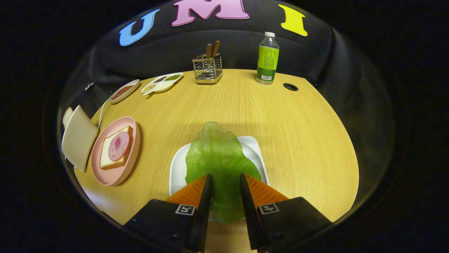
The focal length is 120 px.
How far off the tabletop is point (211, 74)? 42mm
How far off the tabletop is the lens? 173mm
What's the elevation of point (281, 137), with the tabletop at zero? 0mm
